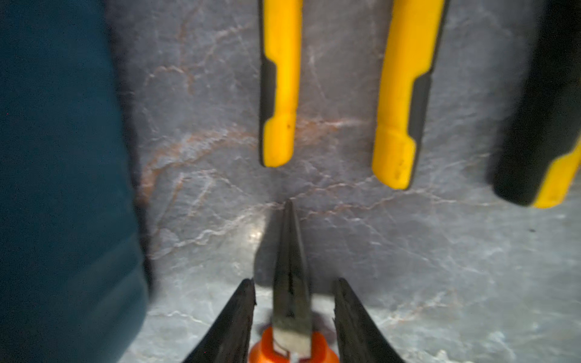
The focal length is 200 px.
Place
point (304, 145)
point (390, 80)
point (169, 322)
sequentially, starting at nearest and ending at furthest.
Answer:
1. point (390, 80)
2. point (304, 145)
3. point (169, 322)

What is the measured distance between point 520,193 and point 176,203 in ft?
0.436

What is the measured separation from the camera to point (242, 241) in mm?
98

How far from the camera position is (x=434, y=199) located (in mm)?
82

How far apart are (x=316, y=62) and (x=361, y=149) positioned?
0.035m

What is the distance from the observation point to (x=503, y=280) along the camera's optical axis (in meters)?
0.086

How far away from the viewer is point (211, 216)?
0.097 meters

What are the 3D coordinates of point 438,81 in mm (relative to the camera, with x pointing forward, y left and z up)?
(72, -51, 31)

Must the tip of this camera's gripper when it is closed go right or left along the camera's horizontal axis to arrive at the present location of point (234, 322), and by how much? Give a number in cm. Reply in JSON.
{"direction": "left", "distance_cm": 2.0}

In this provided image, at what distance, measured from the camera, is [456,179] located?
0.258ft

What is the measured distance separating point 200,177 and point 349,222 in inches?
2.72

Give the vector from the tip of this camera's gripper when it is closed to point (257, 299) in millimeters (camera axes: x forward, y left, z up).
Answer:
(10, 18, -9)

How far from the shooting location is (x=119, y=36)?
8.1 centimetres

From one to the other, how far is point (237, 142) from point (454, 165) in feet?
0.282

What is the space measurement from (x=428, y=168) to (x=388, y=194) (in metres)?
0.017

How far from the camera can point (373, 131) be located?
0.256ft

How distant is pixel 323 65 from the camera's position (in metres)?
0.075

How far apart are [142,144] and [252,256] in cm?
7.0

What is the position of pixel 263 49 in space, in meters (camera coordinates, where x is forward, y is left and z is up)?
(0.062, 0.009, 0.036)

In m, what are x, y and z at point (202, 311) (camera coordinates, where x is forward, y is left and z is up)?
(0.112, 0.049, -0.069)

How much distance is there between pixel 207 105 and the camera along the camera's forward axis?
0.084m

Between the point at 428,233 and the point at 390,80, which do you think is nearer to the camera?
the point at 390,80

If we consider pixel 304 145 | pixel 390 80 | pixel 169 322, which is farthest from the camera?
pixel 169 322

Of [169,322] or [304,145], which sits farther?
[169,322]

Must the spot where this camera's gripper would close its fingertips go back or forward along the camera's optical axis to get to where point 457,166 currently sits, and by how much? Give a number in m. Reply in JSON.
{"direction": "back", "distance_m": 0.018}

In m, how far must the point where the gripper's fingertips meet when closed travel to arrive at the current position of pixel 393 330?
0.053

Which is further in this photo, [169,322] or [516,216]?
[169,322]
